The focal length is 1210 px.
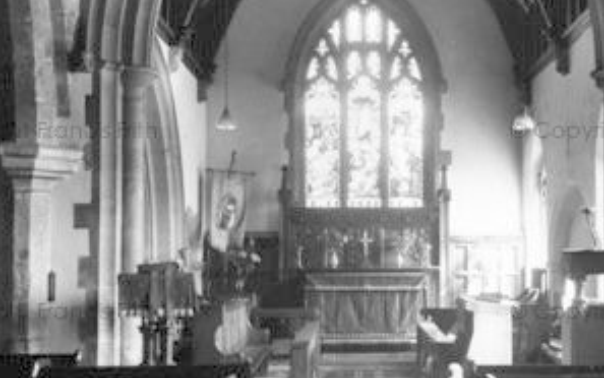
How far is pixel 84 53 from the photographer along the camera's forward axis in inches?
329

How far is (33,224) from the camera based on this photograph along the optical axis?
26.3 ft

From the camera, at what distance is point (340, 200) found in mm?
15999

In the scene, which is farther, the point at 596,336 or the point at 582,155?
the point at 582,155

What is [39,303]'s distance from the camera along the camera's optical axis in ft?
26.4

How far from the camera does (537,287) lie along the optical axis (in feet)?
44.4

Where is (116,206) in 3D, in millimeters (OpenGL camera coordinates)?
(-1271, -116, -8426)

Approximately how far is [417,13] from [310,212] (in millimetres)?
3009

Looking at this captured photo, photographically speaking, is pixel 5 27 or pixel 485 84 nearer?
pixel 5 27

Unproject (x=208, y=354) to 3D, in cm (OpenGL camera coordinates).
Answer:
(-67, -120, -887)

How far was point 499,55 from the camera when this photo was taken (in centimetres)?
1597

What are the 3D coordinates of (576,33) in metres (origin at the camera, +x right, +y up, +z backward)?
(2.86, 1.62, -12.42)

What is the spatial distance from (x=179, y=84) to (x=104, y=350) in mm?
5861

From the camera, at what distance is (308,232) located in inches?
611

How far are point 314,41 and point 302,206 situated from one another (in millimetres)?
2187

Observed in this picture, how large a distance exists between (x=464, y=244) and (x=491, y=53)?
257 centimetres

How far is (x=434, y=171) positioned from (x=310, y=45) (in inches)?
92.0

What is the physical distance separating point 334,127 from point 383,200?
3.86ft

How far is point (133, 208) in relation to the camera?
851cm

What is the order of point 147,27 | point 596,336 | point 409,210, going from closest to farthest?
point 596,336
point 147,27
point 409,210

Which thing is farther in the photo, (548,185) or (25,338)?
(548,185)

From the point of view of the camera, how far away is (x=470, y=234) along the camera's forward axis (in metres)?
15.9

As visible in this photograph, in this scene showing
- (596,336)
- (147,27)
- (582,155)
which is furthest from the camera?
(582,155)
